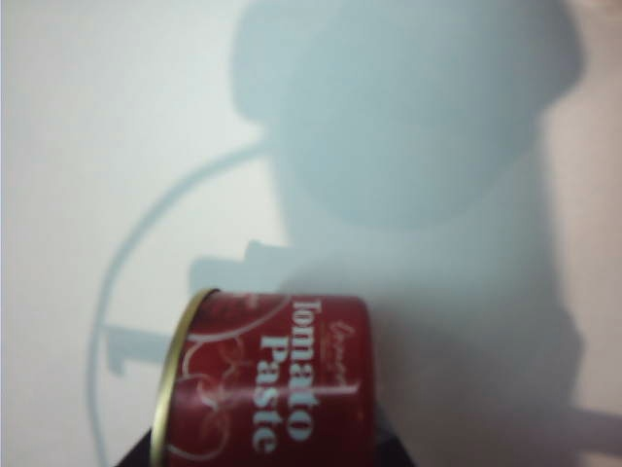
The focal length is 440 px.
> How far does the spot at [61, 374] lie from the point of view of this shot?
165mm
> From this vantage point, how far off is the spot at [580, 41]?
94mm
> Tell me if the spot at [35, 386] is farther away than the spot at [288, 74]. (Y/N)
Y
> Which one is more distant from the lens: the spot at [194, 368] or the spot at [377, 244]?
the spot at [377, 244]
